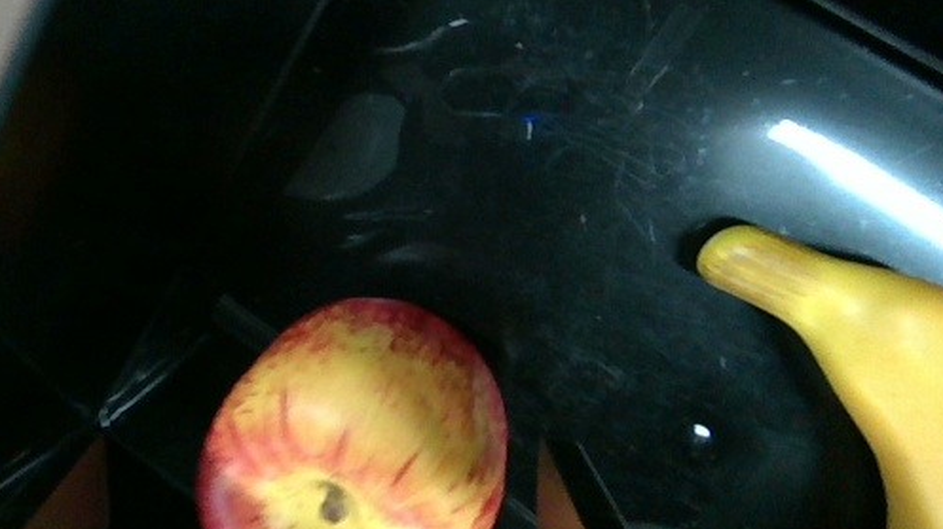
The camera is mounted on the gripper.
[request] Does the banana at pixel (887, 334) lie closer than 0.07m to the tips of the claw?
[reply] No.
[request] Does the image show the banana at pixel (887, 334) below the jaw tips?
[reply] No.
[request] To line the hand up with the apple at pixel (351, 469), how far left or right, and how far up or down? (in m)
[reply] 0.007 right / 0.010 up
